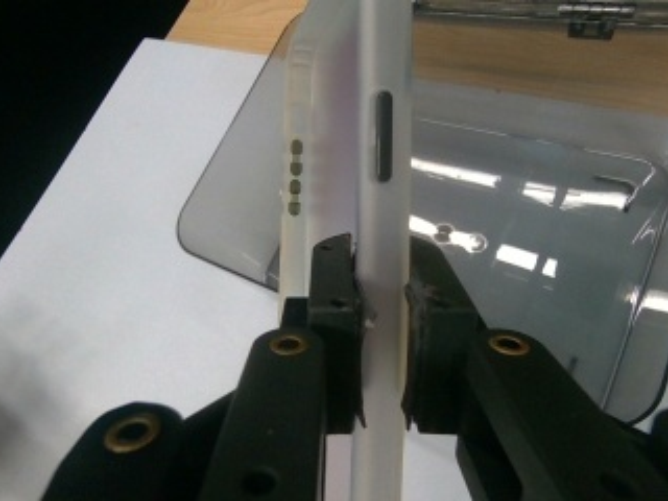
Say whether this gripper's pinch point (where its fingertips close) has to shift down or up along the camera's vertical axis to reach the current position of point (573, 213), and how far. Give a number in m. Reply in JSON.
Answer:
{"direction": "up", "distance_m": 0.028}

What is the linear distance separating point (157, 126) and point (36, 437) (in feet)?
0.957

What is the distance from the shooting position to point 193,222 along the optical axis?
253 millimetres

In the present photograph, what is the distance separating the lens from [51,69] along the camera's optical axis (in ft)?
1.929

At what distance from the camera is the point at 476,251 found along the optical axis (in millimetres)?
285

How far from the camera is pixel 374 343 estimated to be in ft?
0.278

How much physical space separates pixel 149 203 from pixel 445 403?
385mm

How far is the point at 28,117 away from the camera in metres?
0.578

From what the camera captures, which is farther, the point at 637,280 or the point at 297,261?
the point at 637,280

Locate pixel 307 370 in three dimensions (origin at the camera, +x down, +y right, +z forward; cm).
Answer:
(1.7, -0.4, 6.6)

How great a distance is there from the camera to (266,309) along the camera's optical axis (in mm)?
324

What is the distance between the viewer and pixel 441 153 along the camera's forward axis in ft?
1.048

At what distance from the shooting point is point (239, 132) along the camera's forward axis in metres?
0.266

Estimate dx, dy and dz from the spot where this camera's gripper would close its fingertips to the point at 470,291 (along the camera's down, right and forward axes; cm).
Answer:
(1.8, 7.6, 16.6)

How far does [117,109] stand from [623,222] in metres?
0.470

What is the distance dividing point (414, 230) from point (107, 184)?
1.014 ft

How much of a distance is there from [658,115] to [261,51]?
339 mm

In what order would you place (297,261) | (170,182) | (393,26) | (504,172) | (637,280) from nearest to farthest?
(393,26), (297,261), (637,280), (504,172), (170,182)

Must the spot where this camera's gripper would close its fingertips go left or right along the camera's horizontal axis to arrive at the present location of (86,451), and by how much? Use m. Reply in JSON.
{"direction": "left", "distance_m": 0.036}

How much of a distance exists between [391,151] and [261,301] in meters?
0.260

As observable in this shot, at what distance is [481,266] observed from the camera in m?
0.281

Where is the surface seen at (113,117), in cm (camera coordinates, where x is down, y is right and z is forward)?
(-14.0, -23.3, 47.4)

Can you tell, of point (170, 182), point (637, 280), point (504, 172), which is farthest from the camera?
point (170, 182)

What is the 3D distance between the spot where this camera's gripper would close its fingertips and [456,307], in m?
0.039

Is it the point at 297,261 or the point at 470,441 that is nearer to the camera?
the point at 470,441

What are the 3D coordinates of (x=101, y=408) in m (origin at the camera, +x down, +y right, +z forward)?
(0.121, -0.179, 0.344)

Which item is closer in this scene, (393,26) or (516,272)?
(393,26)
